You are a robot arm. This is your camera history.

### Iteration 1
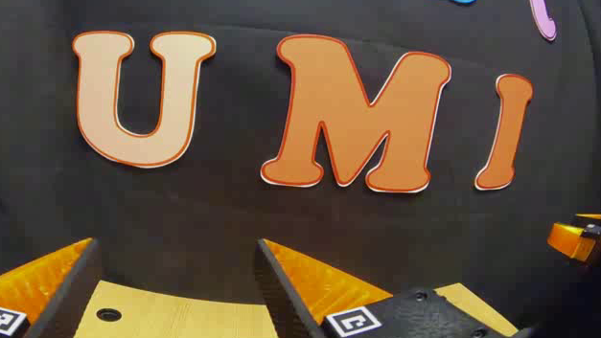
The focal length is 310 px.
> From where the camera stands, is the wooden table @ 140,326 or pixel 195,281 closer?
The wooden table @ 140,326.
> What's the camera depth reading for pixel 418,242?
0.658 meters.

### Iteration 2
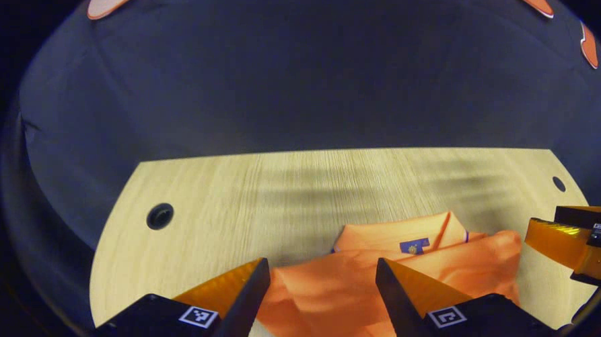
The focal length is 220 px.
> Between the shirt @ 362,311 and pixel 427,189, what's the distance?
0.226 meters.
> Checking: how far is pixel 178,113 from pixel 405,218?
0.399 meters.
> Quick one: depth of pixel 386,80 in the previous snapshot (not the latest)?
0.547 meters.
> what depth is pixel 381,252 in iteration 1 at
0.674 meters.
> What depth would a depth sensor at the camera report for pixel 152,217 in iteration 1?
0.617 meters.
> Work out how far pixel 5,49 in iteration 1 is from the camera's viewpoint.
0.382 meters.
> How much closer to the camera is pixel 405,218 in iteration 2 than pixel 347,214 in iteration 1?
0.388 meters.
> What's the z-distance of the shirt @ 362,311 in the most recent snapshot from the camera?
0.166 meters.
